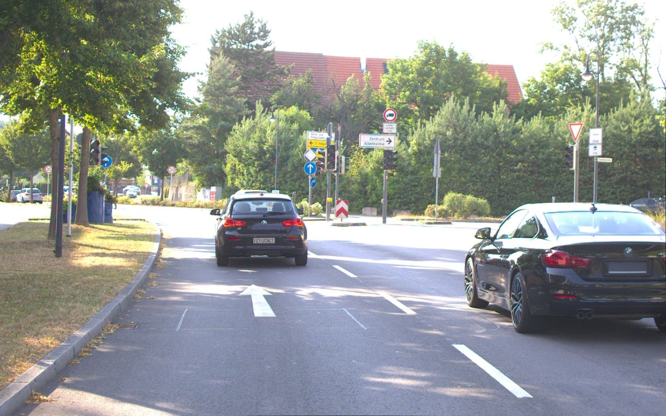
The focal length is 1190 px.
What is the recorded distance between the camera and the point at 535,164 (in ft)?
230

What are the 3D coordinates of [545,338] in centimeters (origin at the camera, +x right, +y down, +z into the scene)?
(218, 136, 1208)

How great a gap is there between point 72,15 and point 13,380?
1070 centimetres

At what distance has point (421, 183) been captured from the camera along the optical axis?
72.6 metres

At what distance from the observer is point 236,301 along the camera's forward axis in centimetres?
1617

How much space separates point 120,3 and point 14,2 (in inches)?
210

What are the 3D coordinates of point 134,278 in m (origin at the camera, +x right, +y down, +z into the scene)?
(-3.02, 1.14, 18.26)

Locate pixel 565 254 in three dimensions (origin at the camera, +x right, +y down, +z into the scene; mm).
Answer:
(2337, 508, 11837)

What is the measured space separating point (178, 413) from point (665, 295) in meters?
5.46

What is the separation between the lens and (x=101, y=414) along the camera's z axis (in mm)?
8129

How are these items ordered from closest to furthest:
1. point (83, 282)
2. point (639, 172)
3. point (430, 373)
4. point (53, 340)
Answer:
point (430, 373), point (53, 340), point (83, 282), point (639, 172)

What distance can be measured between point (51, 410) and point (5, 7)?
44.2ft

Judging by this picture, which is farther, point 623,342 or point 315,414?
point 623,342

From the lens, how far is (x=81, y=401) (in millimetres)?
8583

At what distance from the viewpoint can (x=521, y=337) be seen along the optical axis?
495 inches

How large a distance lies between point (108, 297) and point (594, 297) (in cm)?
649

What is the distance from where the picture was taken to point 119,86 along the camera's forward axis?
20.9m

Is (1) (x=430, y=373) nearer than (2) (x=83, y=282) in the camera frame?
Yes

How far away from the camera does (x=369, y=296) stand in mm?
17014

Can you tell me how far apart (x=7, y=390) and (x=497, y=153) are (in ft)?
208

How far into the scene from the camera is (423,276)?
2097 centimetres

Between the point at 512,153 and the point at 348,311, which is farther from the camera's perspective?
the point at 512,153

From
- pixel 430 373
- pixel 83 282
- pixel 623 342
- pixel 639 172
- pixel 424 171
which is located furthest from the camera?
pixel 424 171
